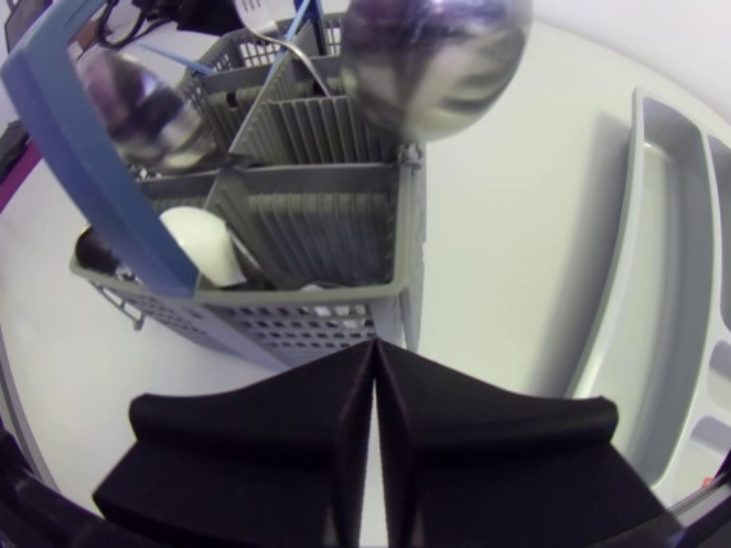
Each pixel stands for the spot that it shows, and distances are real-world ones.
* **dist point [570, 168] to point [445, 291]:** 17.1 centimetres
* **greater camera distance (point [512, 154], point [576, 224]):** Point [512, 154]
* **distance camera to point [445, 291]:** 22.0 centimetres
* **est. distance point [576, 224] to point [648, 152]:** 15.9 centimetres
